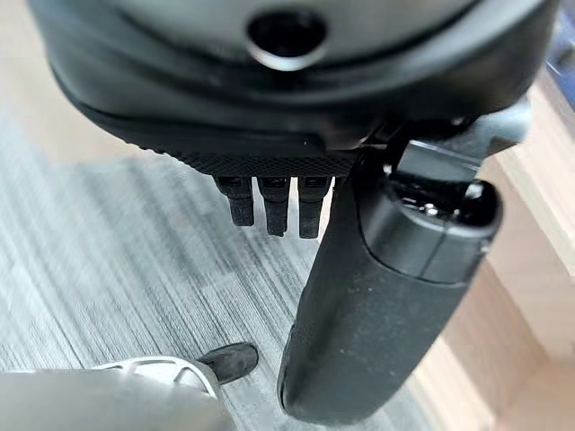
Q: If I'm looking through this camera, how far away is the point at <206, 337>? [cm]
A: 50
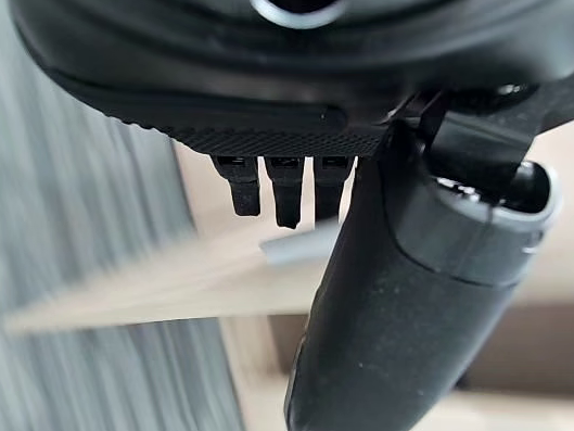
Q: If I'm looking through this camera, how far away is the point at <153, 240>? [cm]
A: 68
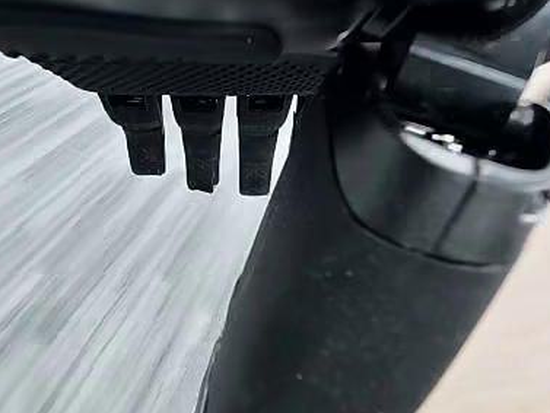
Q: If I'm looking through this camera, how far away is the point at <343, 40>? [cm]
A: 6
